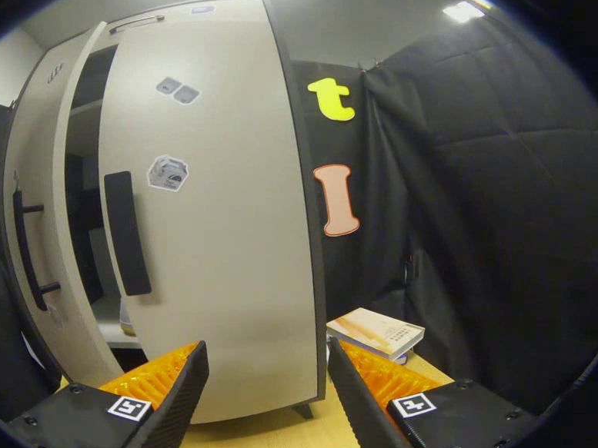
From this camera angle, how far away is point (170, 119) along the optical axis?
0.748 feet

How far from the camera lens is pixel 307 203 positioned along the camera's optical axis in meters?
0.310

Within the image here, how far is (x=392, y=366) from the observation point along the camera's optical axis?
9.6 centimetres

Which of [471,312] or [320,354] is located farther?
[471,312]

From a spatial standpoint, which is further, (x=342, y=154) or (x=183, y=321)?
(x=342, y=154)

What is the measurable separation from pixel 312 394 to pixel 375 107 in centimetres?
119.7

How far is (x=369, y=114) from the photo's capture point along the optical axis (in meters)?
0.995

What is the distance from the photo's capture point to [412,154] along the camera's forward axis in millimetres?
869

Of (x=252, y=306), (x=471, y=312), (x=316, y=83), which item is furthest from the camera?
(x=316, y=83)

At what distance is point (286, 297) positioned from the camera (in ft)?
0.981

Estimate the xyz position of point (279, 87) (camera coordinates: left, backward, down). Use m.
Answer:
(0.019, -0.289, -0.214)

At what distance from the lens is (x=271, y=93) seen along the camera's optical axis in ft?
0.931

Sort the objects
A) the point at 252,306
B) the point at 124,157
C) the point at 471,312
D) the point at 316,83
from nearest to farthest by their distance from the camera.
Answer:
the point at 124,157 → the point at 252,306 → the point at 471,312 → the point at 316,83

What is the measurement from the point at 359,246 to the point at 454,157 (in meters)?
0.538

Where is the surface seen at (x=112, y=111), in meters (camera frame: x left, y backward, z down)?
(0.204, -0.193, -0.155)

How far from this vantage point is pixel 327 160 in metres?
0.909

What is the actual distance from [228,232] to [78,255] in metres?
0.489

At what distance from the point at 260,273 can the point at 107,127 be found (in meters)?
0.270

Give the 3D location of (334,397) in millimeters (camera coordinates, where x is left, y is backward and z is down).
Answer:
(-109, -471, 491)

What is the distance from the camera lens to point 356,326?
2.152 feet

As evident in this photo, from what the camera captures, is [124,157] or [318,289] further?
[318,289]

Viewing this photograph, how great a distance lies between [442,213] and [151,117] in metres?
0.916

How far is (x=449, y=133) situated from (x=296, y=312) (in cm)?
79.8
